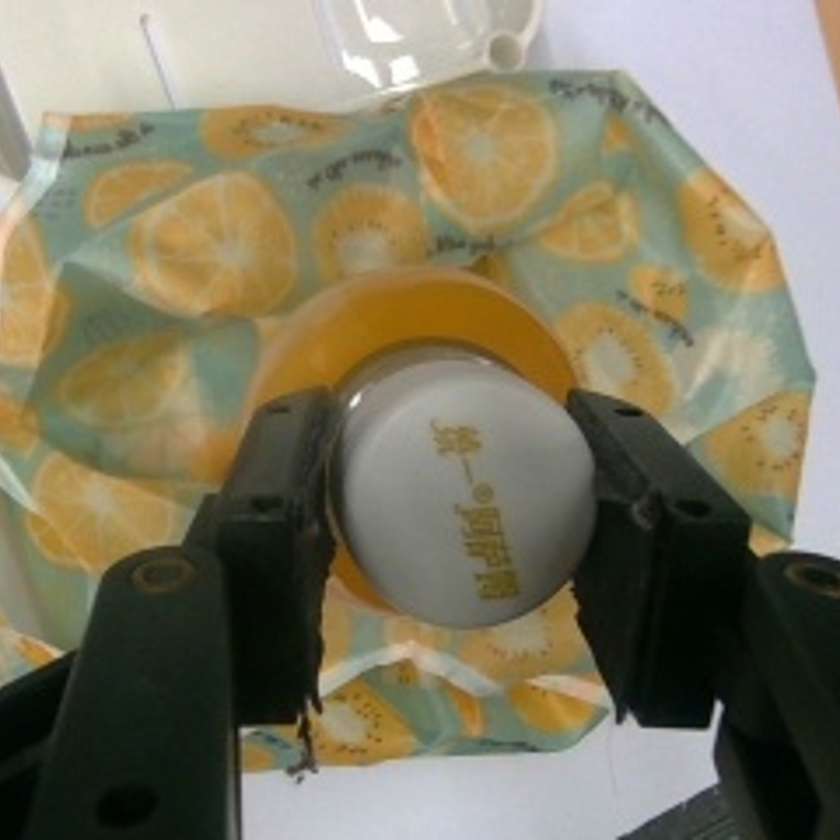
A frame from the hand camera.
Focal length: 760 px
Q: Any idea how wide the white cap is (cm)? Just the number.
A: 3.0
